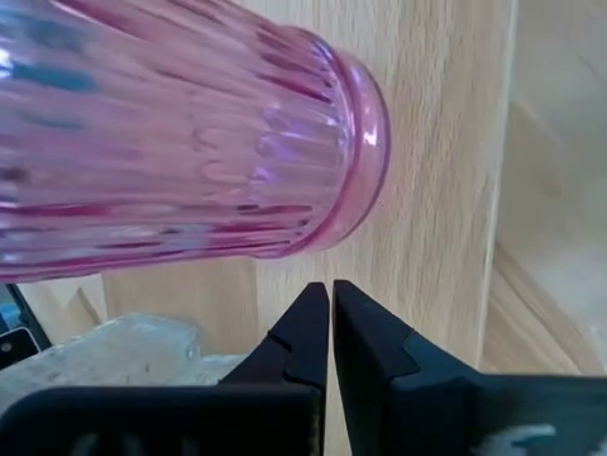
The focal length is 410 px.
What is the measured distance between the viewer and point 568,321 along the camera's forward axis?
159mm

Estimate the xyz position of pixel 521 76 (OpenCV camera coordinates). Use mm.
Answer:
(78, -54, 148)

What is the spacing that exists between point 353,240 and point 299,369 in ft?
0.287

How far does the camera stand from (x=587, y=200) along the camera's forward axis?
0.482 feet

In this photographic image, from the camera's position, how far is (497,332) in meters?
0.172

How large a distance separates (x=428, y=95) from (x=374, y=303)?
2.67 inches

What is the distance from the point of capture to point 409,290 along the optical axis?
0.457ft

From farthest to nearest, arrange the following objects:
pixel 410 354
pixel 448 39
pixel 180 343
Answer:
1. pixel 180 343
2. pixel 448 39
3. pixel 410 354

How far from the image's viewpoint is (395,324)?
0.078m

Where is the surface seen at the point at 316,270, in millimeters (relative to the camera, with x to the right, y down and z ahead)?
(5, 16, 156)

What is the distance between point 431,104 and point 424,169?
0.75 inches

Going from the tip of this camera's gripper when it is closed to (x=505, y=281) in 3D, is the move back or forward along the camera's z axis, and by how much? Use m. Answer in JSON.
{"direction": "forward", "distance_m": 0.057}

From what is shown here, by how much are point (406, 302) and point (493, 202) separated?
43 millimetres

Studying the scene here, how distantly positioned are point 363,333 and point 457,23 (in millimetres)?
91

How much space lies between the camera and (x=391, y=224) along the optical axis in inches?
5.40

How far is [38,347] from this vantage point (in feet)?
1.201

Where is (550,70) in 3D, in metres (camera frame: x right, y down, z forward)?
(0.085, -0.054, 0.143)

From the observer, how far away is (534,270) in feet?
0.526

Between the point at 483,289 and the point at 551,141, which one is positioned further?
the point at 551,141

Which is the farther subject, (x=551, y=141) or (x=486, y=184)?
(x=551, y=141)

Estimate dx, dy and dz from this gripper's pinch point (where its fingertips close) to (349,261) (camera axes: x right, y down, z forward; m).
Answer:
(0.010, -0.007, 0.038)

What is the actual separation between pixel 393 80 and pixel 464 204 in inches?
1.70

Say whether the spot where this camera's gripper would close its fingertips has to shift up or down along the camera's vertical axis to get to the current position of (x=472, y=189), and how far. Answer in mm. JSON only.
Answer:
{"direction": "up", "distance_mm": 30}

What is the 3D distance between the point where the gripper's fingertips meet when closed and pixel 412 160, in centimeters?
5.2

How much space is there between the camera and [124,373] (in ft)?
0.574

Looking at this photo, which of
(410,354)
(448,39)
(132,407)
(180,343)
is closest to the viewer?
(132,407)

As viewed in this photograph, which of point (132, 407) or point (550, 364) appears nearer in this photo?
point (132, 407)
